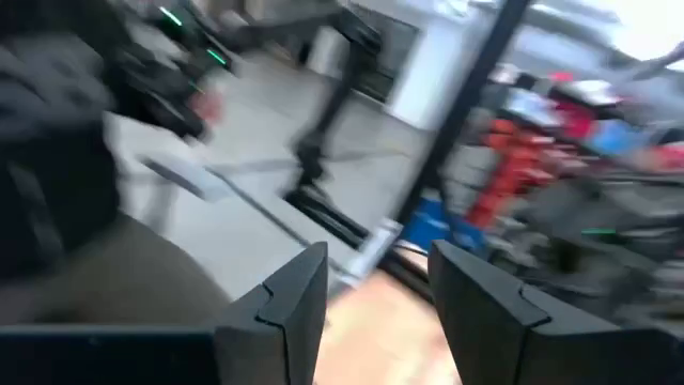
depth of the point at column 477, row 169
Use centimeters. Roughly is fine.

The camera is 266 centimeters from the point at column 477, row 169.

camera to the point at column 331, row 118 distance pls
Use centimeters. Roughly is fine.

It's about 75 centimeters away.

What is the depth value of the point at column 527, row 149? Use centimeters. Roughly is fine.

Depth: 235 centimeters.

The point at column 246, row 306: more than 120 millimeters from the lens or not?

No.

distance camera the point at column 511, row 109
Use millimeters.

Roughly 2471 millimeters from the viewpoint.

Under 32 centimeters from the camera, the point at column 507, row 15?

No.

